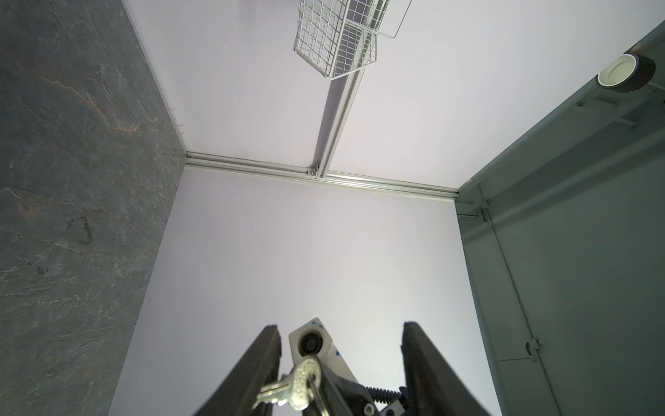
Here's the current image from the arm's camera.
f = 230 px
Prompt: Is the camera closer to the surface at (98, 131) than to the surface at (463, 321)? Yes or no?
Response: yes

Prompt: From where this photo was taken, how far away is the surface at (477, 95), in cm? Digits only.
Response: 55.8

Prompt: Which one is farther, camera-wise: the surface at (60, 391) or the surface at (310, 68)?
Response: surface at (310, 68)

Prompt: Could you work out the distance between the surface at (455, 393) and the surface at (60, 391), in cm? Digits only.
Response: 49.2

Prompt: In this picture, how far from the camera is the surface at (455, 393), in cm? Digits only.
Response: 6.1

